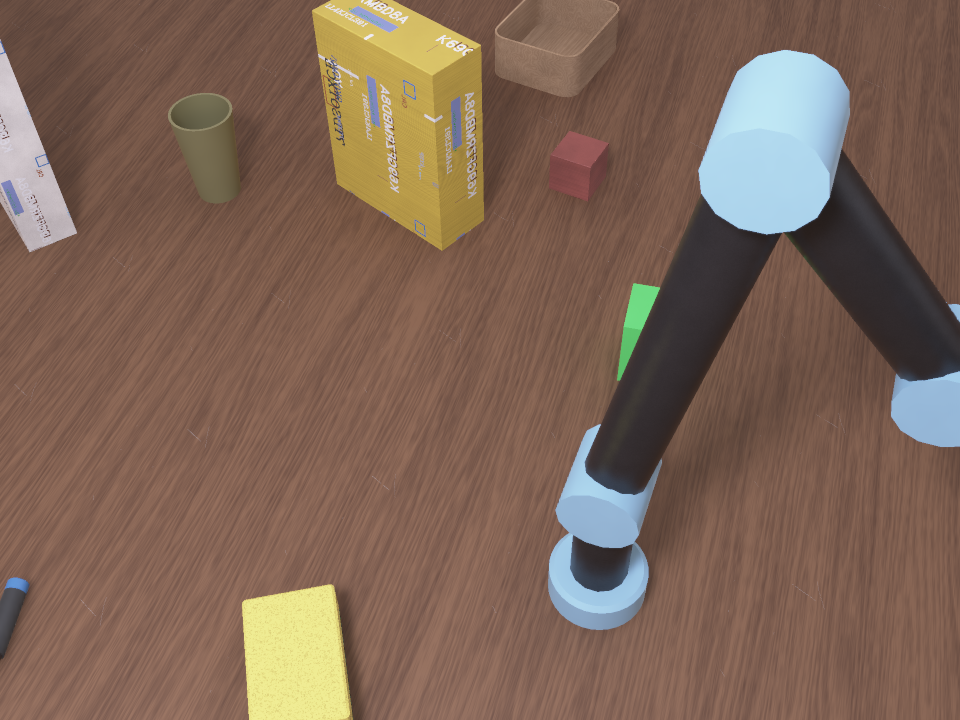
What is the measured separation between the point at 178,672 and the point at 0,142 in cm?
55.8

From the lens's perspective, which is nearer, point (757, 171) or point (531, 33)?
point (757, 171)

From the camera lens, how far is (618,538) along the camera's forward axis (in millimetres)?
758

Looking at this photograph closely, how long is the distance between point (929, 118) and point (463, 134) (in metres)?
0.60

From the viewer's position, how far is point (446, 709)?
818 mm

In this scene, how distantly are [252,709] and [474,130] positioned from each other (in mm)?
589

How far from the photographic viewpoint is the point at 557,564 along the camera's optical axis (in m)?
0.86

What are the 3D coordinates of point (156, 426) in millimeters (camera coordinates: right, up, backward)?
(-299, -62, -1000)

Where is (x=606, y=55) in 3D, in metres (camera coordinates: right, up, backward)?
(0.160, 0.385, -1.368)

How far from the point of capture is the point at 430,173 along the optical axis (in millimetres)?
1079

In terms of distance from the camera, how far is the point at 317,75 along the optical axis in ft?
4.48

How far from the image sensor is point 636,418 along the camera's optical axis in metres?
0.67

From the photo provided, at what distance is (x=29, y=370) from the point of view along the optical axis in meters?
1.05

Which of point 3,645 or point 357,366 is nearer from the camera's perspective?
point 3,645

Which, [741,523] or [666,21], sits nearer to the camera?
[741,523]

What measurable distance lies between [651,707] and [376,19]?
0.68m

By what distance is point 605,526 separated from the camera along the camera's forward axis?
2.471ft
